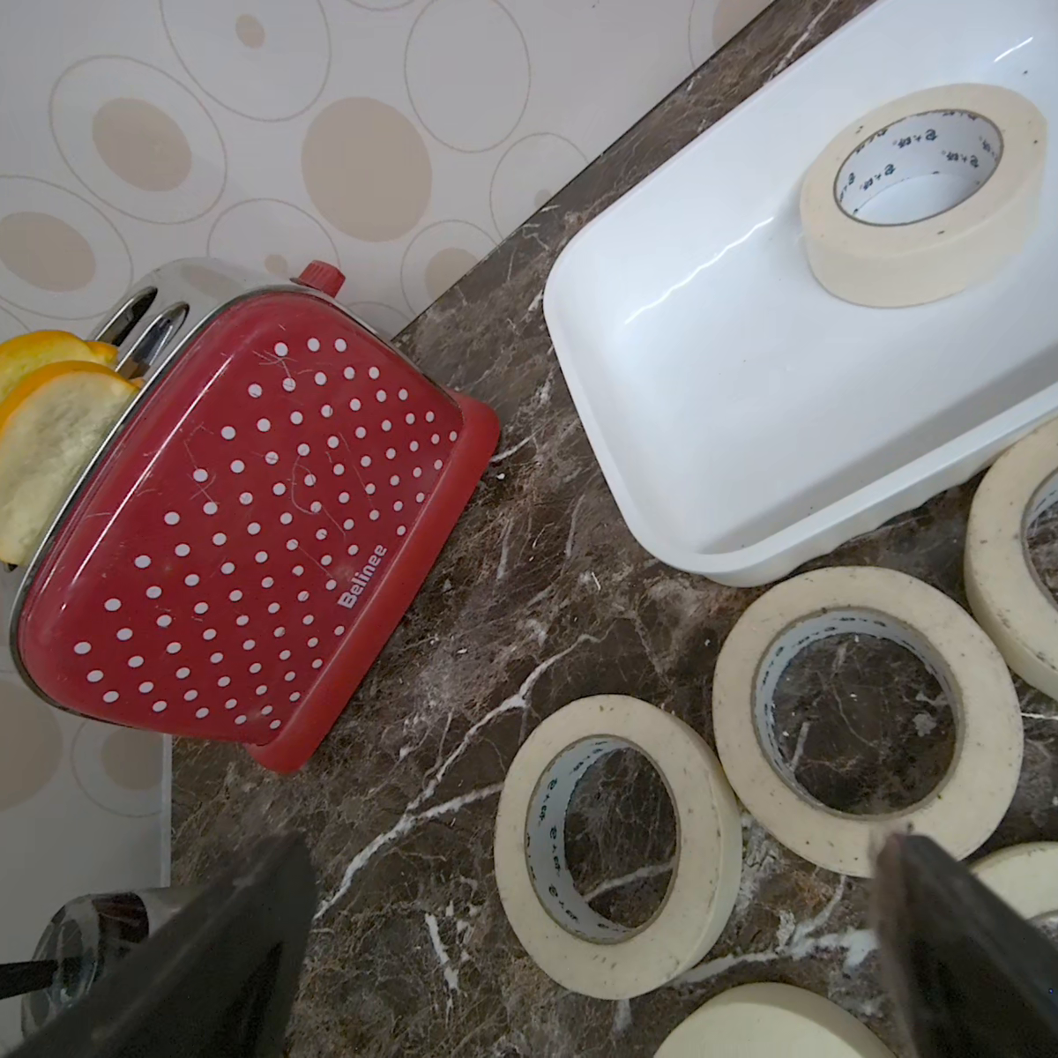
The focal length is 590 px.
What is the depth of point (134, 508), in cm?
28.6
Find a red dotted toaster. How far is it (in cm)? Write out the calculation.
Pixel: (248, 551)
Opposite edges: (133, 726), (338, 305)
Apparent size = √((338 - 133)² + (726 - 305)²) = 468 px
Physical size ≈ 24.1 cm
Depth = focal length · physical size / apparent size = 590 · 24.1 / 468 = 30.4 cm
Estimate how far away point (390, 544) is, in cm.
39.0
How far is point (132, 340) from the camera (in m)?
0.328
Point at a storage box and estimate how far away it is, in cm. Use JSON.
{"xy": [716, 366], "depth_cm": 37.8}
